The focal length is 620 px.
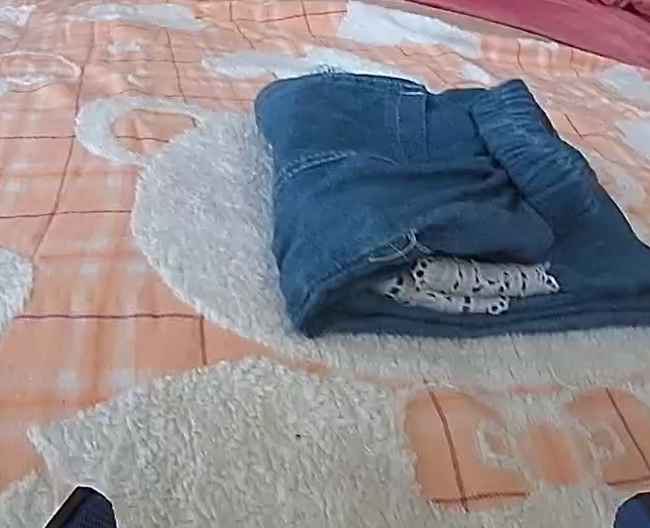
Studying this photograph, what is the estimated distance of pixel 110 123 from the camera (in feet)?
1.174

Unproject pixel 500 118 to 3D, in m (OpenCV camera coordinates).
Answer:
(0.085, -0.073, 0.291)

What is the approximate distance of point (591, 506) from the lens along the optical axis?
176 mm

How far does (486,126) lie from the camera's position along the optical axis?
0.958ft

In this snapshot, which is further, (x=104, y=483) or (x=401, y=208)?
(x=401, y=208)

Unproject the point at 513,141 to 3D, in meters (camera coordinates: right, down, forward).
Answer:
(0.085, -0.057, 0.271)

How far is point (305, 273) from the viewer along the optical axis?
214mm

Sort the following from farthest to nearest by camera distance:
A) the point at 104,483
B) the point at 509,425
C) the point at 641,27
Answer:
the point at 641,27 → the point at 509,425 → the point at 104,483

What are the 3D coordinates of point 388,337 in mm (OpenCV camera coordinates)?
(24, 28, 233)

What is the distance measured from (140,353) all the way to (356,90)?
0.181 metres

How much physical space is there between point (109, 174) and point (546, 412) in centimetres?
24.2

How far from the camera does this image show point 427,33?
0.595m

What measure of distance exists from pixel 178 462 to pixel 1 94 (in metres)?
0.335

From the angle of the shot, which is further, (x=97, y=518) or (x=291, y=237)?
(x=291, y=237)

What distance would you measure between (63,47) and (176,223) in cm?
31.0

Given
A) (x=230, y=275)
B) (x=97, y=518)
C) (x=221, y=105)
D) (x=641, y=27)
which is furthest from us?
(x=641, y=27)

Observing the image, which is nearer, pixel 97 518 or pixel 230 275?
pixel 97 518

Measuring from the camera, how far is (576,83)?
0.599 m

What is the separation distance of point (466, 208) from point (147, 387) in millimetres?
124

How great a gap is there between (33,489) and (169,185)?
0.184 m

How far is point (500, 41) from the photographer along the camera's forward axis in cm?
61.3

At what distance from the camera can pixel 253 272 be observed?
0.839ft

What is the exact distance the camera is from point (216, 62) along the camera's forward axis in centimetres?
48.0
